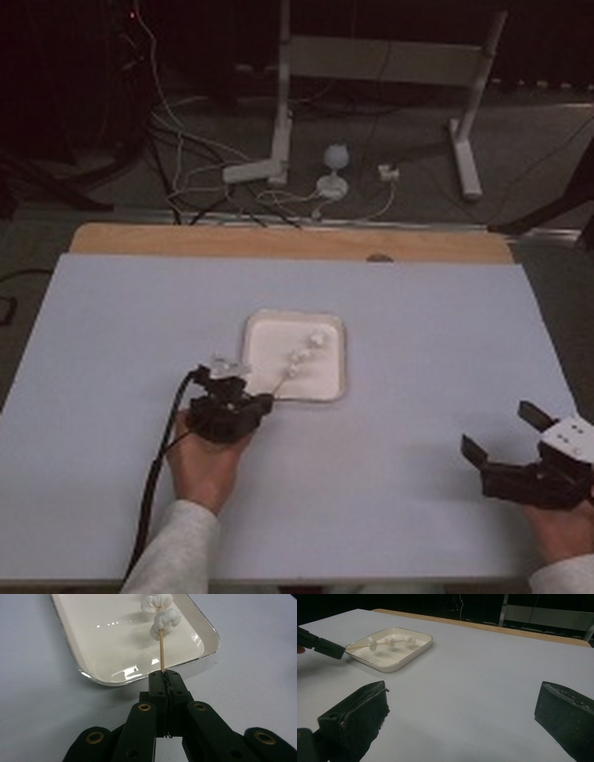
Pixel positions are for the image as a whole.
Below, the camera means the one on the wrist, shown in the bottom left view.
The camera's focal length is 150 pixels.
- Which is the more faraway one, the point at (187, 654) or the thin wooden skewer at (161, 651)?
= point at (187, 654)
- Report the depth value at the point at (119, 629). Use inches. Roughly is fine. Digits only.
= 6
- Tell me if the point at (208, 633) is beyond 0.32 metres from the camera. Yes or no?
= no
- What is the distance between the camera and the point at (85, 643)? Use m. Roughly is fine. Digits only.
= 0.14
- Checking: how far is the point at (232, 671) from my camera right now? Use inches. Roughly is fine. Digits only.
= 7
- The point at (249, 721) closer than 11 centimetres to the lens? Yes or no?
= no
